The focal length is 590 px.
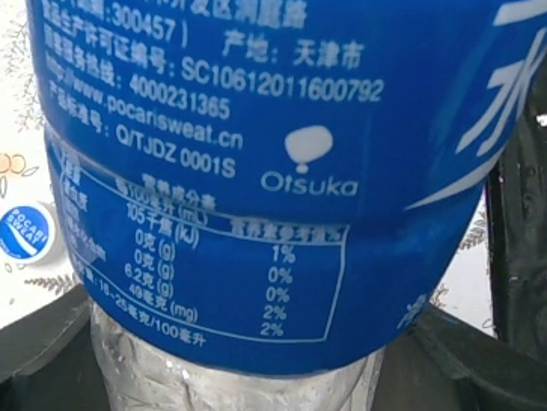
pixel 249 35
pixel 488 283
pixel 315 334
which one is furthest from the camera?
pixel 488 283

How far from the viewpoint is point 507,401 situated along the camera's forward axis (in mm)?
66

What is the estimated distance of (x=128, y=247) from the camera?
6.4 centimetres

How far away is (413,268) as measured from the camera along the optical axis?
6.6 cm

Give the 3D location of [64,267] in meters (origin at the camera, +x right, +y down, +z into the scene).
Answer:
(-0.100, 0.029, 0.278)

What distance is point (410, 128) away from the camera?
0.053m

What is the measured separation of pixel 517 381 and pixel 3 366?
68 millimetres

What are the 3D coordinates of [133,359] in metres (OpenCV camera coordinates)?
(-0.023, 0.025, 0.095)

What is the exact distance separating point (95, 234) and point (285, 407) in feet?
0.131

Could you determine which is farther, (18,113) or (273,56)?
(18,113)

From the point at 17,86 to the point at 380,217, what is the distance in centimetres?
27.0

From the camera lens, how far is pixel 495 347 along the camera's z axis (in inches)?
3.58

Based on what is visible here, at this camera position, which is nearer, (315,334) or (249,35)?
(249,35)

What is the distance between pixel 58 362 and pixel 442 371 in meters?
0.055

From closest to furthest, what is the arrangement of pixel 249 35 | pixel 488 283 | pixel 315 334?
pixel 249 35 < pixel 315 334 < pixel 488 283

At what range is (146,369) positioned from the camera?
0.305 ft

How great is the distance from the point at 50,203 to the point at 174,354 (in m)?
0.227

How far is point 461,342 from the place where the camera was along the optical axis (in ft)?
0.303

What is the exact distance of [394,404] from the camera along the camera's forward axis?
10.4cm

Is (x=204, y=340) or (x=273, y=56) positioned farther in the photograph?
(x=204, y=340)

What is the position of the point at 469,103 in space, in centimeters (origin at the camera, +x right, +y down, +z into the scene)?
(1.8, -0.9, 5.4)

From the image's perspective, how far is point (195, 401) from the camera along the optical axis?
8.9 centimetres
